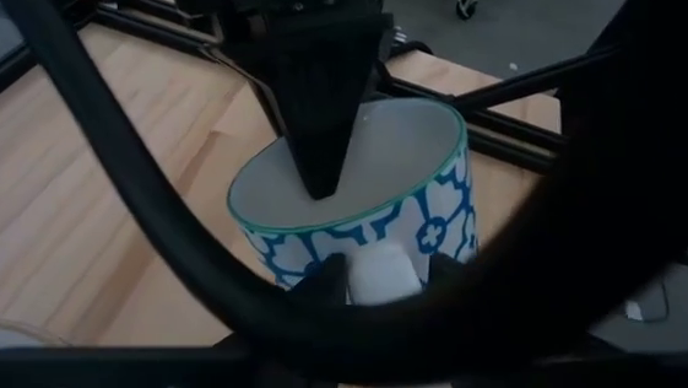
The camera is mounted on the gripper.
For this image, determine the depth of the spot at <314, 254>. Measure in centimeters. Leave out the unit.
11.7

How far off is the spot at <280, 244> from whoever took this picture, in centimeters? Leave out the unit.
11.9

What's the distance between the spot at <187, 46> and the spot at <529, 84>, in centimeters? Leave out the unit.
46.2

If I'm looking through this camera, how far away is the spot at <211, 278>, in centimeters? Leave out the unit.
6.8

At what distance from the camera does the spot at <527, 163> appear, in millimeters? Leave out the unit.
554

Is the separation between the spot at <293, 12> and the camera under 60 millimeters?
nope

